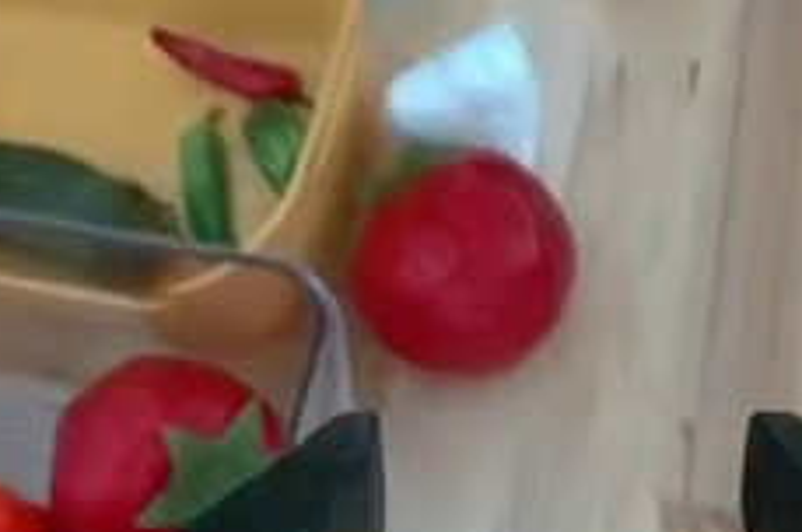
[request] How far apart are the red tomato @ (x=460, y=281) and the red chili @ (x=257, y=82) in real space, point to point? In inches, please.
[reply] 5.4 in
[request] will need to grip the red tomato @ (x=460, y=281), how wide is it
In inches, please.
[reply] 2.6 in
[request] how far away is the red chili from the camera in this shot
In inches, please.
[reply] 16.3 in
